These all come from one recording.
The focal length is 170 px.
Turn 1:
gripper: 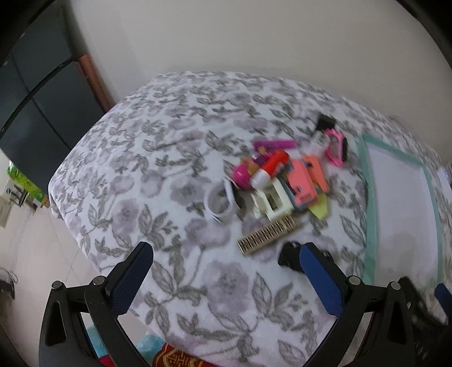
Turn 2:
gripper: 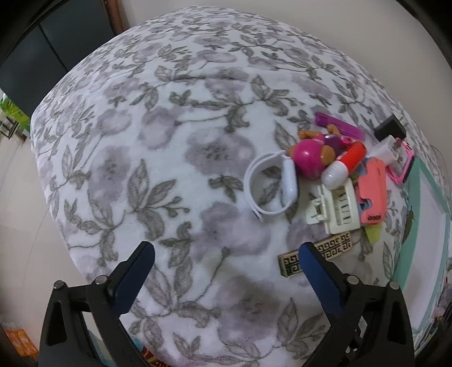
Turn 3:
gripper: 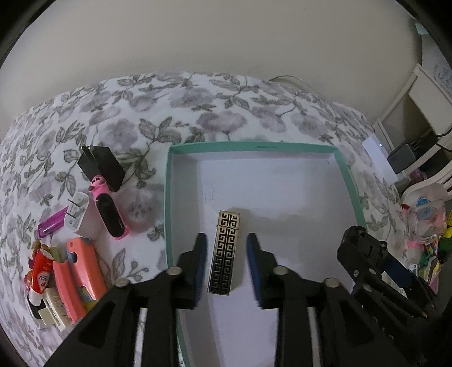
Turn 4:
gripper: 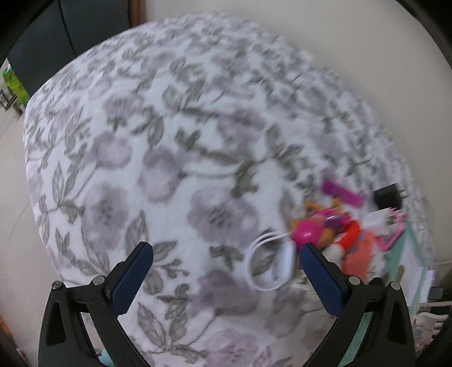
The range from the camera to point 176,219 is 166 millimeters.
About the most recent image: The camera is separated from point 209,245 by 164 millimeters.
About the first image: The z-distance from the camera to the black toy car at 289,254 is 186 millimeters.
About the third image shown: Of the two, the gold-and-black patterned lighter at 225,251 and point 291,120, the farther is point 291,120.
